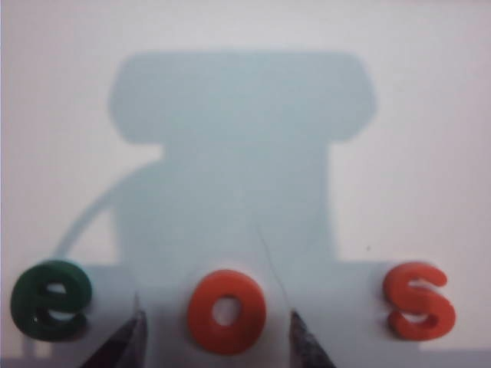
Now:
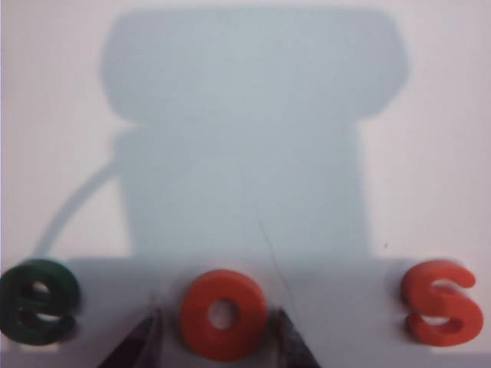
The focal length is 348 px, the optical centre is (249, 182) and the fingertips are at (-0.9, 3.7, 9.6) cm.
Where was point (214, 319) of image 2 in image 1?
[219, 315]
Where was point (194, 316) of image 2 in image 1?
[201, 312]
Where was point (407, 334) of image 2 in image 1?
[389, 330]
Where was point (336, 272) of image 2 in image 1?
[326, 273]
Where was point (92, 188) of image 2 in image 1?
[108, 202]
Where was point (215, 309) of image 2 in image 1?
[220, 305]
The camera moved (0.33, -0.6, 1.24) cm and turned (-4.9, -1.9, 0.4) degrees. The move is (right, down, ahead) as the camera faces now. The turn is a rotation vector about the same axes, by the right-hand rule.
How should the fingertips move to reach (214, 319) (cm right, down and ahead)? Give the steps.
Match in image 1: (219, 315)
Lens distortion: small
Corrected for the turn = (219, 315) rotated by (4.9, 1.9, -0.4) degrees = (232, 282)
Parallax in y = 282 − 319 = -37 px
Pixels from centre = 282 − 182 = 100 px
Depth = (focal length × move down − pixels from centre × move ahead) / parallax = (348 × (-0.6) − 100 × 1.24) / (-37) = (-208.8 − 124) / (-37) = -332.8 / (-37) = 9.0 cm
Right of the camera = (x − centre x) × depth / focal length = (214 − 249) × 9.0 / 348 = -0.9 cm
Down from the camera = (y − centre y) × depth / focal length = (319 − 182) × 9.0 / 348 = 3.5 cm
From the fingertips = (right, down, depth) − fingertips = (-0.9, 3.5, 9.0) − (-0.9, 3.7, 9.6) = (0.0, -0.2, -0.6) cm
Between the fingers? yes
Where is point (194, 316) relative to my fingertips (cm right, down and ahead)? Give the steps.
Match in image 1: (201, 312)
Lens distortion: small
Corrected for the turn = (201, 312) rotated by (4.9, 1.9, -0.4) degrees = (215, 279)
Parallax in y = 279 − 316 = -37 px
Pixels from centre = 279 − 182 = 97 px
Depth = (focal length × move down − pixels from centre × move ahead) / parallax = (348 × (-0.6) − 97 × 1.24) / (-37) = (-208.8 − 120.28) / (-37) = -329.08 / (-37) = 8.9 cm
Right of the camera = (x − centre x) × depth / focal length = (194 − 249) × 8.9 / 348 = -1.4 cm
Down from the camera = (y − centre y) × depth / focal length = (316 − 182) × 8.9 / 348 = 3.4 cm
From the fingertips = (right, down, depth) − fingertips = (-1.4, 3.4, 8.9) − (-0.9, 3.7, 9.6) = (-0.5, -0.3, -0.7) cm
Between the fingers? yes
